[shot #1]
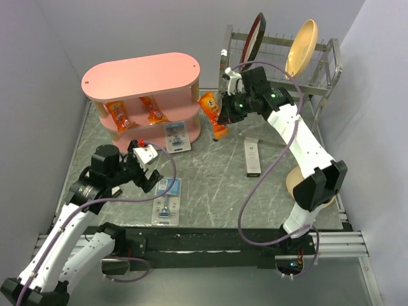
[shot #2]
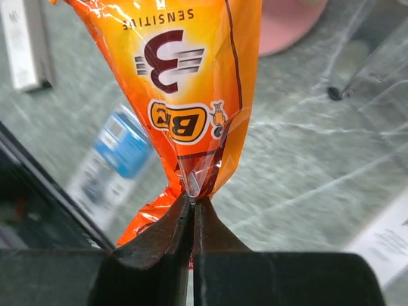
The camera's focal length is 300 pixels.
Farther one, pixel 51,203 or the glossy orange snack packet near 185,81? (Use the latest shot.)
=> pixel 51,203
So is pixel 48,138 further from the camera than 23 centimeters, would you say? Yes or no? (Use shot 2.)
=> yes
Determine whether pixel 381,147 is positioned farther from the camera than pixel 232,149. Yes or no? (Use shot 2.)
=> yes
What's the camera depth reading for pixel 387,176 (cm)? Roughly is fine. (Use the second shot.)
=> around 35 centimeters
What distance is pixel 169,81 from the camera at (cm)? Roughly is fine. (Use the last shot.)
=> around 11 centimeters
